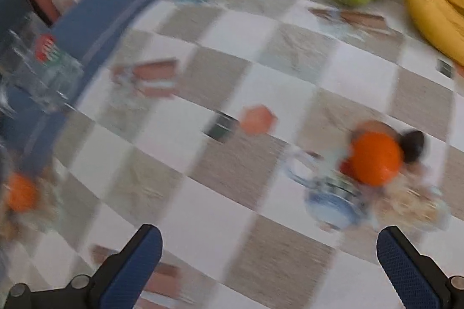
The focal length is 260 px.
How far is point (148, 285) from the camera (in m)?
0.177
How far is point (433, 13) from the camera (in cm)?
21.5
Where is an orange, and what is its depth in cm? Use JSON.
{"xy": [376, 160], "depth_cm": 17.1}
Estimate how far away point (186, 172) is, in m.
0.211
